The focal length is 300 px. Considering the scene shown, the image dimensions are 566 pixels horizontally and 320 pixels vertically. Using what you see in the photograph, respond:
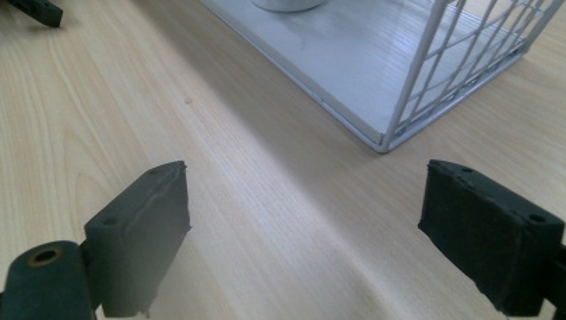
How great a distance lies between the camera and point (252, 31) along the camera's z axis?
0.239m

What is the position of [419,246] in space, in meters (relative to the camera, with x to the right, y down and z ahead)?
(0.067, 0.042, 0.149)

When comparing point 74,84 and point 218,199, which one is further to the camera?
point 74,84

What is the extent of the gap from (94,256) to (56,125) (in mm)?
189

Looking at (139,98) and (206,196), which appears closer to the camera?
(206,196)

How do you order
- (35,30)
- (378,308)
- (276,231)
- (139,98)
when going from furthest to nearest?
1. (35,30)
2. (139,98)
3. (276,231)
4. (378,308)

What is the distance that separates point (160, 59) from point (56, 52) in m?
0.097

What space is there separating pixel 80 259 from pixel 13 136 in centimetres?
20.5

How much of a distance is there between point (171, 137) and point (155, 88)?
0.175ft

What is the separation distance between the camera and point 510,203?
0.236 feet

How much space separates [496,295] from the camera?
72mm

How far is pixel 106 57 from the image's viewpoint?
0.824ft

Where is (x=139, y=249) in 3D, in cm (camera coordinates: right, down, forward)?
(-3.3, 2.0, 6.8)

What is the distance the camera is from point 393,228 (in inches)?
6.12

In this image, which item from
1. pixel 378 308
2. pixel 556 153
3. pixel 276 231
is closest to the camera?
pixel 378 308

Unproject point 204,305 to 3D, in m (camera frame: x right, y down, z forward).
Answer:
(-0.035, 0.066, 0.137)

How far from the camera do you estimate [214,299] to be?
13.8 centimetres

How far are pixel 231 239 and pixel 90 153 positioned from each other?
0.370 feet

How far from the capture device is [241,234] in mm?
156

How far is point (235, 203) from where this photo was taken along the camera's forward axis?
0.546 feet

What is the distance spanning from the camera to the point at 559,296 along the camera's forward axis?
6.4 cm

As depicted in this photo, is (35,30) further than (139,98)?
Yes

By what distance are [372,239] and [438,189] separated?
0.220ft
